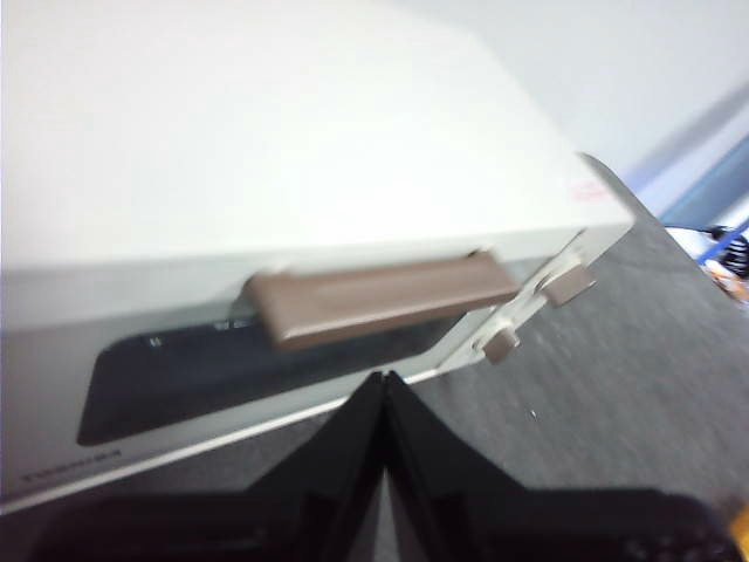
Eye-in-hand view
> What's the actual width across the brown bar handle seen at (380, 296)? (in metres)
Width-wise, the brown bar handle seen at (380, 296) comes in at 0.027m.
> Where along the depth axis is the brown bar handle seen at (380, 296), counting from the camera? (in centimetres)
The camera is separated from the brown bar handle seen at (380, 296) by 20.4cm.
